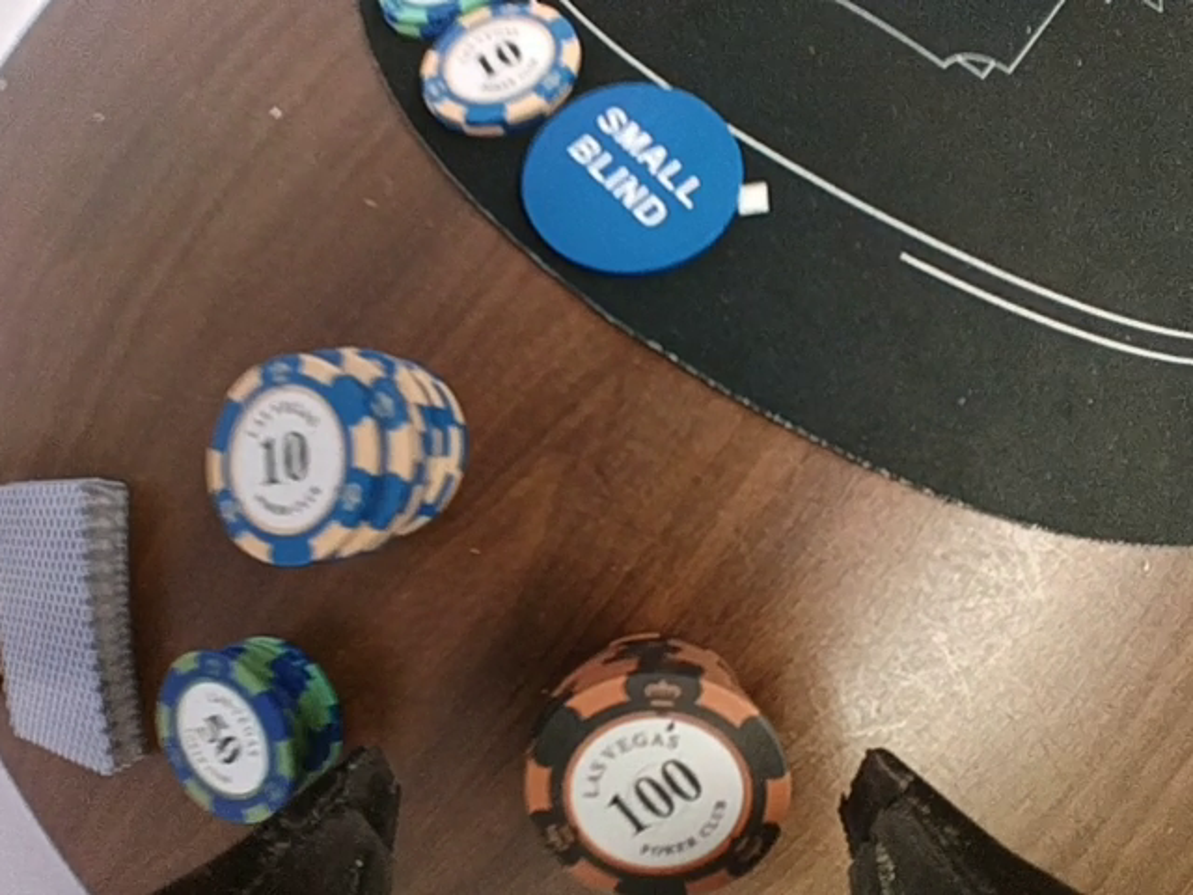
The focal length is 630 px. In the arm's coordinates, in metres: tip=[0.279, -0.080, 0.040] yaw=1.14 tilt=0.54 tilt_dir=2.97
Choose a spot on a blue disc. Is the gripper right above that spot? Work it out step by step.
Blue disc: pixel (630, 176)
Going straight down, the gripper lands at: (620, 792)
Gap right in the image ~ -0.001 m
Gap up in the image ~ 0.118 m
Image right, in the arm's axes = (cos(yaw), sin(yaw)) = (cos(1.14), sin(1.14)) = (0.418, 0.909)
Image up, in the arm's axes = (-sin(yaw), cos(yaw)) = (-0.909, 0.418)
Move = gap right * image right + gap up * image up = -0.001 * (0.418, 0.909) + 0.118 * (-0.909, 0.418) = (-0.108, 0.048) m
Target = tip + move = (0.279, -0.080) + (-0.108, 0.048) = (0.171, -0.032) m
Length of the move = sqrt((-0.108)**2 + 0.048**2) = 0.118 m
Lined up (within 0.02 m)? 0.118 >= 0.02, so no
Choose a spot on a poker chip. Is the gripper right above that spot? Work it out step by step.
Poker chip: pixel (504, 66)
Going straight down, the gripper lands at: (620, 792)
Gap right in the image ~ -0.032 m
Gap up in the image ~ 0.153 m
Image right, in the arm's axes = (cos(yaw), sin(yaw)) = (cos(1.14), sin(1.14)) = (0.418, 0.909)
Image up, in the arm's axes = (-sin(yaw), cos(yaw)) = (-0.909, 0.418)
Move = gap right * image right + gap up * image up = -0.032 * (0.418, 0.909) + 0.153 * (-0.909, 0.418) = (-0.152, 0.035) m
Target = tip + move = (0.279, -0.080) + (-0.152, 0.035) = (0.127, -0.045) m
Length of the move = sqrt((-0.152)**2 + 0.035**2) = 0.156 m
Lined up (within 0.02 m)? 0.156 >= 0.02, so no
